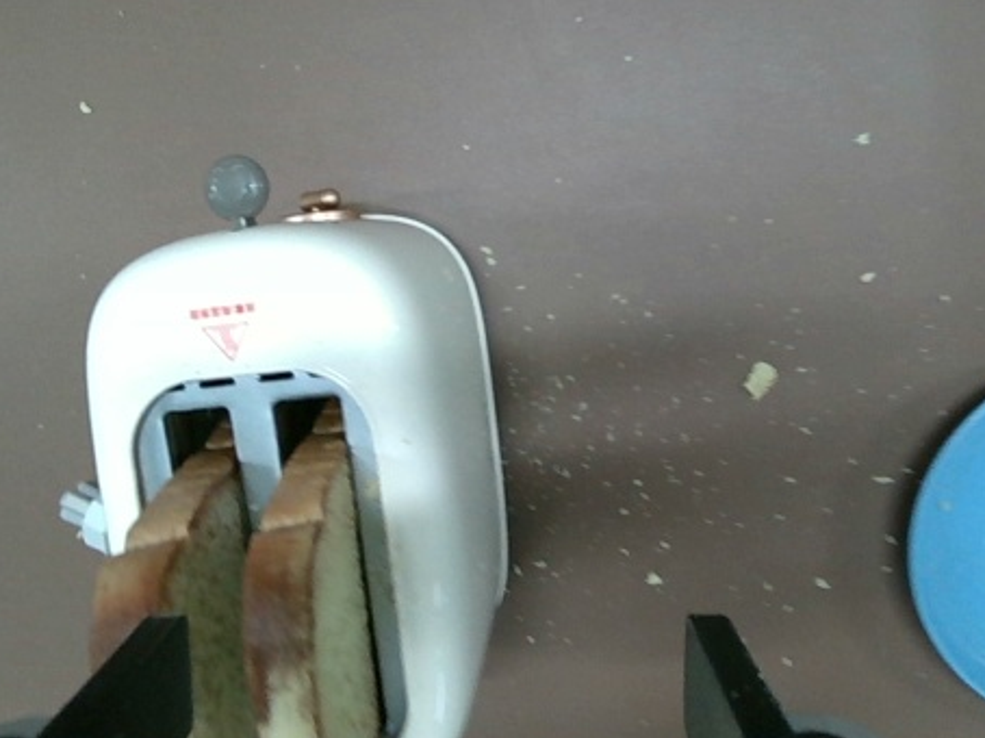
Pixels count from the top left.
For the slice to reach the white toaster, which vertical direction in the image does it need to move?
up

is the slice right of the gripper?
no

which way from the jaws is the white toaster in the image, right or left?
left

